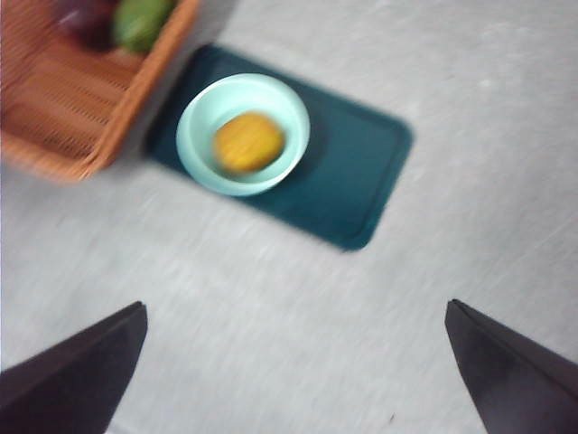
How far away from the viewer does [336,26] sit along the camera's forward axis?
0.489 meters

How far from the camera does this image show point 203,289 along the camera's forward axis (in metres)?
0.416

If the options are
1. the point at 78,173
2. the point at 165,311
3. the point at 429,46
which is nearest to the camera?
the point at 78,173

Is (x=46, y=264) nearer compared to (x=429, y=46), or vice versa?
(x=46, y=264)

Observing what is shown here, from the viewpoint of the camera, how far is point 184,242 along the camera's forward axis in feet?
1.404

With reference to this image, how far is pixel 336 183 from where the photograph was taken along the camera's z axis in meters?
0.441

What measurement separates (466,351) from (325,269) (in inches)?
12.33

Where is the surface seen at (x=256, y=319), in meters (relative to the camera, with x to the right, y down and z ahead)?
(-0.040, 0.105, 0.409)

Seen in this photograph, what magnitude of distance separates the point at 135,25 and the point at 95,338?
418 millimetres

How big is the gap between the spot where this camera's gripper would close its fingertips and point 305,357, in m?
0.298

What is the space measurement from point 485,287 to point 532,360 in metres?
0.363

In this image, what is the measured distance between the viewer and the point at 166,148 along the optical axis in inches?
17.76

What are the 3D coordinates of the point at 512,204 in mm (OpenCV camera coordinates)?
(231, -12, 437)

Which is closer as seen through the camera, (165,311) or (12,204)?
(165,311)

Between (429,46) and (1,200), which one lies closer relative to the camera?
(1,200)

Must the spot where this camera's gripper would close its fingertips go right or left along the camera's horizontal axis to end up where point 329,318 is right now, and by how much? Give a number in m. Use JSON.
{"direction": "right", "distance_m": 0.032}

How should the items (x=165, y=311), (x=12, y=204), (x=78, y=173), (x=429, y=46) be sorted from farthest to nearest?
(x=429, y=46) > (x=12, y=204) > (x=165, y=311) > (x=78, y=173)

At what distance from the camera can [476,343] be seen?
0.341 feet

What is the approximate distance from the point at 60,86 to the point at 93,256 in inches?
7.81

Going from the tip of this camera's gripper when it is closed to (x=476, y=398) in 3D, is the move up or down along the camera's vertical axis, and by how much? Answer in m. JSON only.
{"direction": "down", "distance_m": 0.018}

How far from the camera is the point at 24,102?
0.455 m

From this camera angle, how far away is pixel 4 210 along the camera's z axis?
1.431ft

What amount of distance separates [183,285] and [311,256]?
0.134 m

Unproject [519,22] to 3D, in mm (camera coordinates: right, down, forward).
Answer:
(268, -232, 490)

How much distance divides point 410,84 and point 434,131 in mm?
63

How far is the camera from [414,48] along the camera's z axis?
1.582 ft

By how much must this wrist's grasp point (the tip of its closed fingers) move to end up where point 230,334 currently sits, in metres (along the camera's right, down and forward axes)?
(-0.066, 0.089, 0.282)
